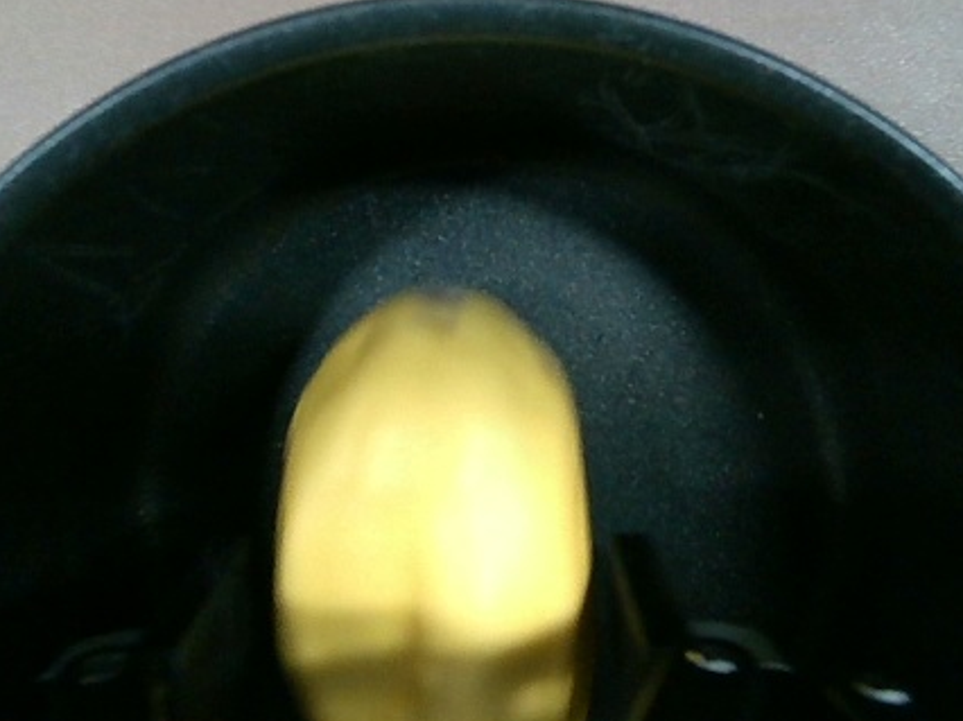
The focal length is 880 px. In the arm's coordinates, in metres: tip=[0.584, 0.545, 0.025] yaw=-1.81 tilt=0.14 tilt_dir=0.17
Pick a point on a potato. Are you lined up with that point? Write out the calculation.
Potato: pixel (428, 498)
Going straight down, the gripper lands at: (431, 570)
Error right in the picture ≈ 0.004 m
Error up in the picture ≈ 0.024 m
Picture right, in the arm's axes = (cos(yaw), sin(yaw)) = (cos(-1.81), sin(-1.81)) = (-0.237, -0.972)
Picture up, in the arm's axes = (-sin(yaw), cos(yaw)) = (0.972, -0.237)
Move = error right × picture right + error up × picture up = 0.004 × (-0.237, -0.972) + 0.024 × (0.972, -0.237) = (0.022, -0.010) m
Target = tip + move = (0.584, 0.545) + (0.022, -0.010) = (0.606, 0.535) m
Distance to move = √(0.022² + (-0.010)²) = 0.024 m
Lined up (within 0.02 m)? 0.024 ≥ 0.02, so no
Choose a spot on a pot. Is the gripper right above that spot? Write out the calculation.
Pot: pixel (801, 274)
Going straight down, the gripper lands at: (431, 570)
Error right in the picture ≈ 0.071 m
Error up in the picture ≈ 0.054 m
Picture right, in the arm's axes = (cos(yaw), sin(yaw)) = (cos(-1.81), sin(-1.81)) = (-0.237, -0.972)
Picture up, in the arm's axes = (-sin(yaw), cos(yaw)) = (0.972, -0.237)
Move = error right × picture right + error up × picture up = 0.071 × (-0.237, -0.972) + 0.054 × (0.972, -0.237) = (0.036, -0.082) m
Target = tip + move = (0.584, 0.545) + (0.036, -0.082) = (0.620, 0.463) m
Distance to move = √(0.036² + (-0.082)²) = 0.090 m
Lined up (within 0.02 m)? 0.090 ≥ 0.02, so no
